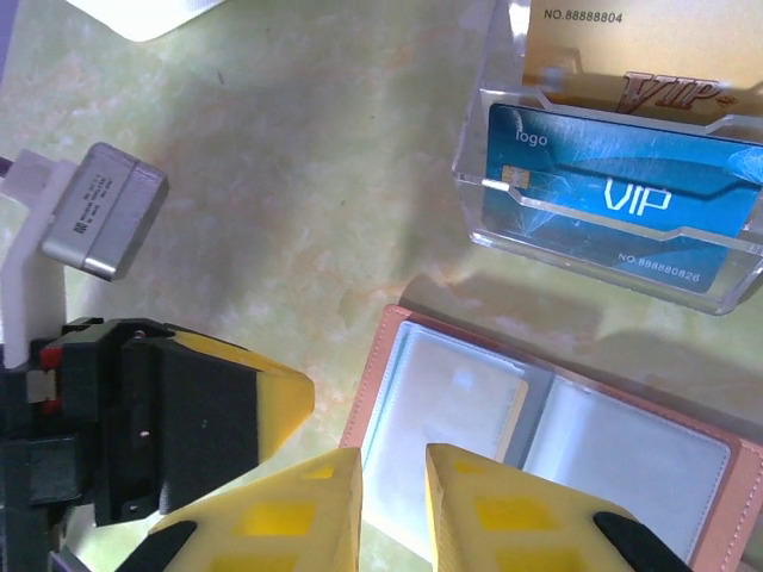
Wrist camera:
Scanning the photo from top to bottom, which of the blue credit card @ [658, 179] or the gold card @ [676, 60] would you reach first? the gold card
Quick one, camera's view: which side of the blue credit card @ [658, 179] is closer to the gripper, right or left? left
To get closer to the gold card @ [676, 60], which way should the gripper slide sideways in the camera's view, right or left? right
